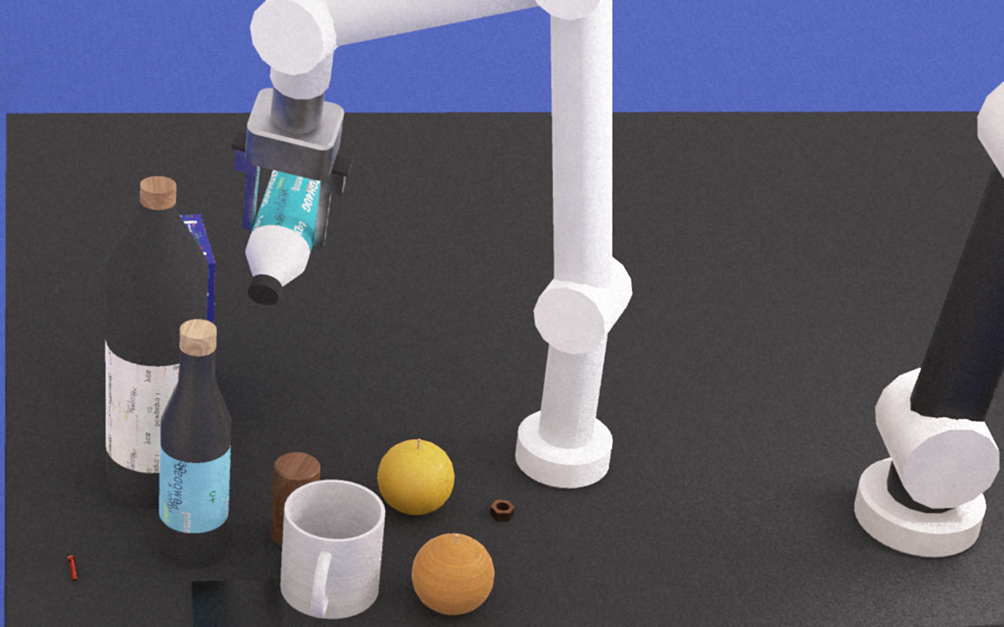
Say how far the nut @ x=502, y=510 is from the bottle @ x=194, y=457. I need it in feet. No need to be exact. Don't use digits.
One foot
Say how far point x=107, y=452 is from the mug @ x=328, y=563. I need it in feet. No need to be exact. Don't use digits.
One foot
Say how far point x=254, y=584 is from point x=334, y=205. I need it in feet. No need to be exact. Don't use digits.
Two feet
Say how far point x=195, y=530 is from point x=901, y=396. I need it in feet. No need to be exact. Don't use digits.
Two feet
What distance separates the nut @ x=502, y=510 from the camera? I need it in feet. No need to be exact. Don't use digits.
Seven feet
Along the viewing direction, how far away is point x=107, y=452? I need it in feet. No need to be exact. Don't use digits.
Seven feet
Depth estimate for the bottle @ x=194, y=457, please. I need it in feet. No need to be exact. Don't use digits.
Six feet
